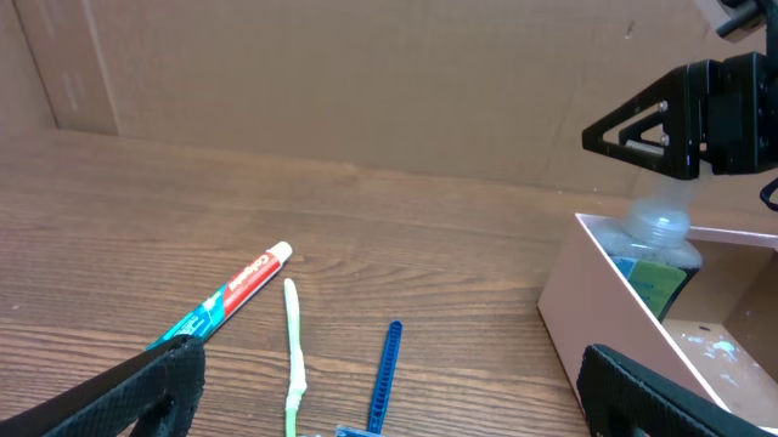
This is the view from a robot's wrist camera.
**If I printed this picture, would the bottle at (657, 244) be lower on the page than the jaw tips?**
No.

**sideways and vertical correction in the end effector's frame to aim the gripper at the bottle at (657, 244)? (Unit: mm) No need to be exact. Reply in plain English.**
The alignment correction needed for the bottle at (657, 244) in the gripper's own frame is 192 millimetres right and 68 millimetres down.

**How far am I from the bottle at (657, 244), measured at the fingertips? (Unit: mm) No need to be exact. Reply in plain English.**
The gap from the gripper tips to the bottle at (657, 244) is around 268 millimetres.

